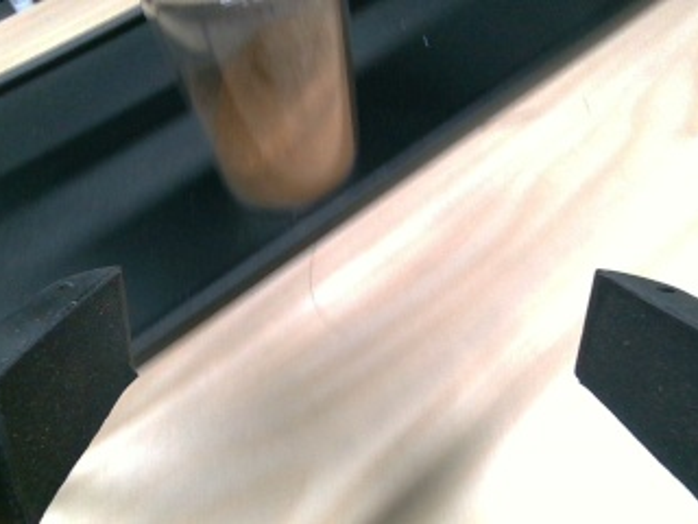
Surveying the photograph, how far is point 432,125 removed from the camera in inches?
10.37

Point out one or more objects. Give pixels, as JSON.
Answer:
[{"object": "brown jar", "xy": [278, 103]}]

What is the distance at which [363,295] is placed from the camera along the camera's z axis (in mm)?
215

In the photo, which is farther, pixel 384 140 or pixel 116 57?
pixel 116 57

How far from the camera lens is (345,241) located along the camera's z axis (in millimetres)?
232

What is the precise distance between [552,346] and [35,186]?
279 mm

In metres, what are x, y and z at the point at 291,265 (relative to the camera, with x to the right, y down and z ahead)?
(-0.028, 0.002, 0.226)

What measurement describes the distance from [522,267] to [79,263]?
0.694ft

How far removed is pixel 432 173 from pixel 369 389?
122 millimetres

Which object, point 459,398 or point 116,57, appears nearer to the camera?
point 459,398

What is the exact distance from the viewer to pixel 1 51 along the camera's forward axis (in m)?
0.348

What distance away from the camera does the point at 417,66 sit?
29.0cm

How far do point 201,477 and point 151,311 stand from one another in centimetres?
7.6

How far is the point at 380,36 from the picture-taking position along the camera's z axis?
30.9 cm

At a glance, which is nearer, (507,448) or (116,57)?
(507,448)

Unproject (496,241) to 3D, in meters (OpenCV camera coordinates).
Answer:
(0.068, -0.010, 0.228)

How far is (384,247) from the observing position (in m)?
0.229

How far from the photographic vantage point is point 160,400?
192mm
